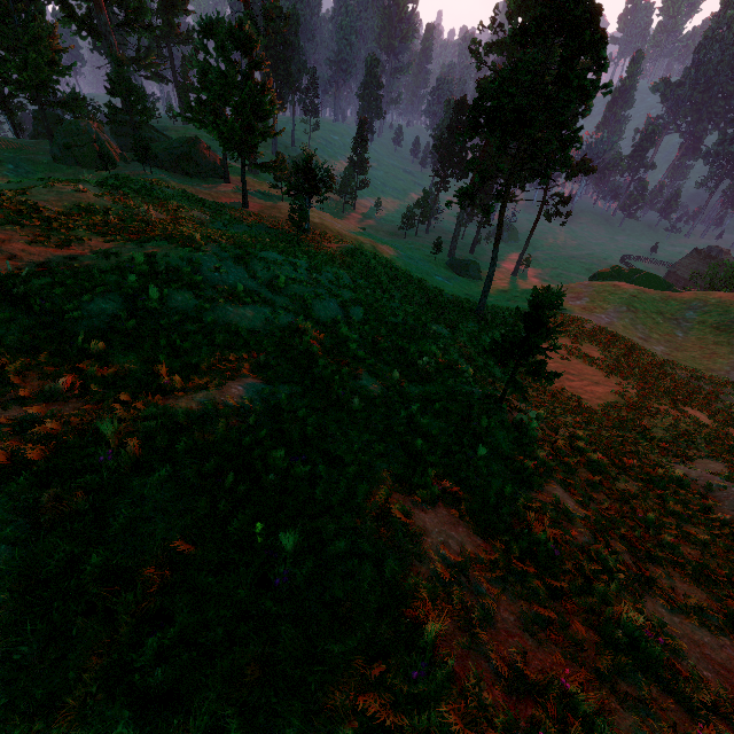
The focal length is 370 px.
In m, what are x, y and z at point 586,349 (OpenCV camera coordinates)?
(16.20, -1.31, 27.08)

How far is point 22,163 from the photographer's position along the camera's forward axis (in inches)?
1529

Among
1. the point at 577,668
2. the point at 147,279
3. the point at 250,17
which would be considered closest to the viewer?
the point at 577,668

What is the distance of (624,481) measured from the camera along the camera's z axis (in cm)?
1002

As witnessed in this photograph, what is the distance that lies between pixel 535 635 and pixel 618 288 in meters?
48.9

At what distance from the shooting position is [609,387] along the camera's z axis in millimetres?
22203

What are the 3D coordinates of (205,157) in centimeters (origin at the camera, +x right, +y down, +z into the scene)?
(-2128, -2764, 4847)

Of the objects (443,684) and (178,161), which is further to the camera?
(178,161)

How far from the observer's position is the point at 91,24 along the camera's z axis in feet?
178

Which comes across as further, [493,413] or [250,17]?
[250,17]

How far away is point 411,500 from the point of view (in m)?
5.33

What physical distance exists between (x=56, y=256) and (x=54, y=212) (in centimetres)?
470

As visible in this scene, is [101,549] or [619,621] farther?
[619,621]

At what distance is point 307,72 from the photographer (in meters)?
77.3

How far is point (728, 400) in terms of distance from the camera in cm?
2544

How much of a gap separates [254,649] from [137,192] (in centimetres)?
2806

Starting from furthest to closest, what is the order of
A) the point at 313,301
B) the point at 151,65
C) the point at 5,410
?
1. the point at 151,65
2. the point at 313,301
3. the point at 5,410

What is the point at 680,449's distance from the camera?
631 inches

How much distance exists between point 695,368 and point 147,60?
8787cm

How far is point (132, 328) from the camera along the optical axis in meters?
8.16

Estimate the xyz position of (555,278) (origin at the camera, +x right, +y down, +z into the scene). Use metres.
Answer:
(37.17, -17.51, 72.31)

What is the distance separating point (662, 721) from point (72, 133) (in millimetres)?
59183

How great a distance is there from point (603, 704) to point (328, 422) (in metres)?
4.87
